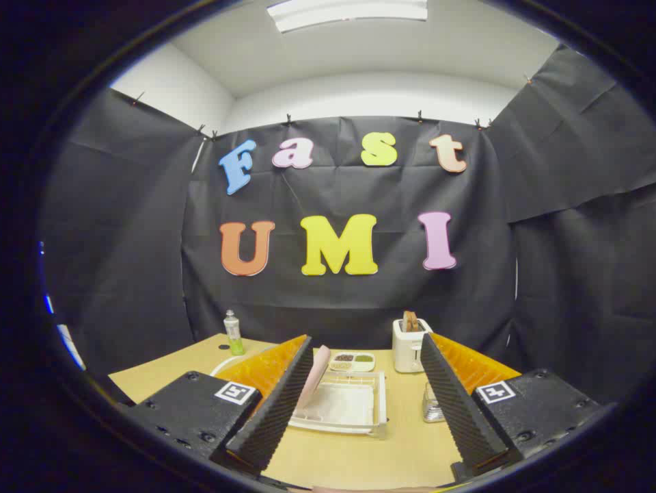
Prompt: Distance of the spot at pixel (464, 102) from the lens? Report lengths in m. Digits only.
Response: 0.976

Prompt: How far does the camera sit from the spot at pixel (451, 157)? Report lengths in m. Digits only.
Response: 0.934

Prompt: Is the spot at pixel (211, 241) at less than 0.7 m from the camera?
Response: no

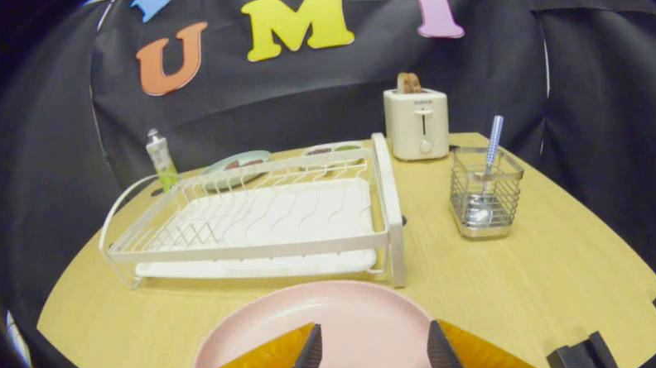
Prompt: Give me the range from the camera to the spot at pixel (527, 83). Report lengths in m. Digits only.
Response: 0.688

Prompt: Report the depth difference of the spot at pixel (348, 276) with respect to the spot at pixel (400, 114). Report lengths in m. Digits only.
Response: -0.242

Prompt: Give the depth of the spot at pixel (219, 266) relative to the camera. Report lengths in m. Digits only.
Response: 0.289

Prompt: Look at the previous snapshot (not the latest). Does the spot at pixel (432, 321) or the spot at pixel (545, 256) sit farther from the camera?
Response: spot at pixel (432, 321)

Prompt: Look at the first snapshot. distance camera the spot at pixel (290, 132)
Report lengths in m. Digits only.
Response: 1.088

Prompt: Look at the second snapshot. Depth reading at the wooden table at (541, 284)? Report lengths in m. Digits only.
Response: 0.187

